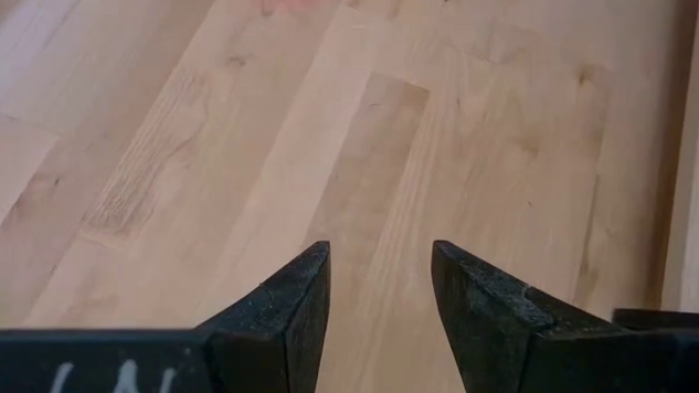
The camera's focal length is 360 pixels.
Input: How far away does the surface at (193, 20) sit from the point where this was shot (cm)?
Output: 28.3 cm, roughly.
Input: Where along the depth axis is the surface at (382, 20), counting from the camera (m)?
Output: About 0.295 m.
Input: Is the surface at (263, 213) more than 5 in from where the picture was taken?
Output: Yes.
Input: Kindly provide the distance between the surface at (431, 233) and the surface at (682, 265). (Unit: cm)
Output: Around 14.5 cm.
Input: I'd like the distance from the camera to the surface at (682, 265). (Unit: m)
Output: About 0.206 m from the camera.
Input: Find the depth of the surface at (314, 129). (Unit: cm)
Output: 26.3 cm, roughly.
